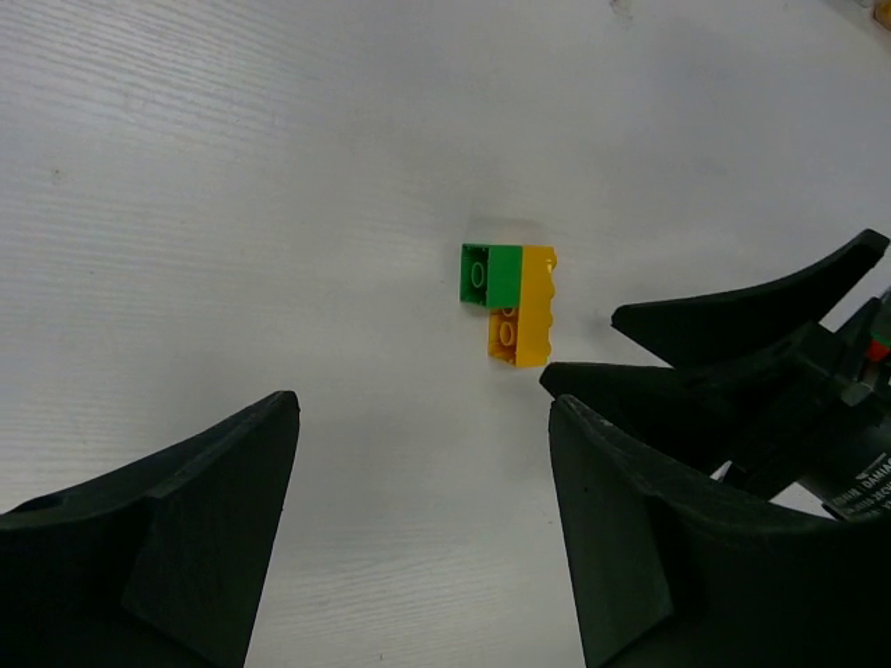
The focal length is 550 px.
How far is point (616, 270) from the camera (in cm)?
33.8
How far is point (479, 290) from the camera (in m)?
0.291
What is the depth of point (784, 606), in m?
0.052
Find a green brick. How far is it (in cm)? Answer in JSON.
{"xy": [490, 267], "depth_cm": 26.9}
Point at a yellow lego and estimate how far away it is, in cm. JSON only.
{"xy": [518, 330], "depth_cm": 28.1}
